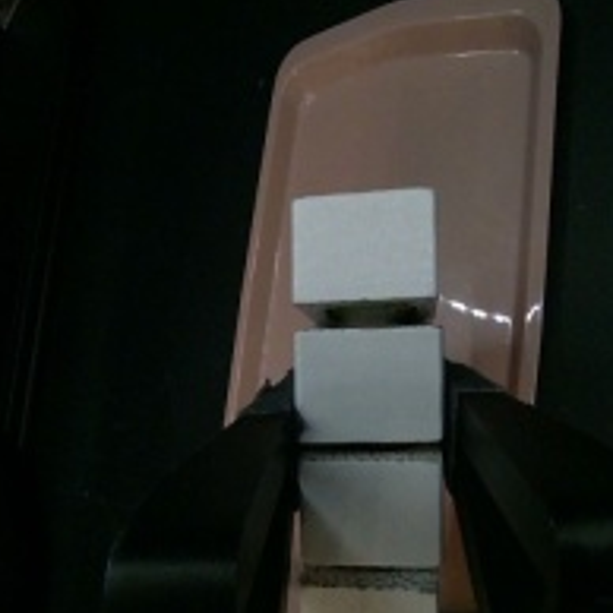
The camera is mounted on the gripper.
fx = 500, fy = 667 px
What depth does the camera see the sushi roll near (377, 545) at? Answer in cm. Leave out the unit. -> 11
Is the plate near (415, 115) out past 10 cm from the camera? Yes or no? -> yes
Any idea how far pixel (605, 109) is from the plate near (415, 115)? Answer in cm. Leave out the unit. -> 8
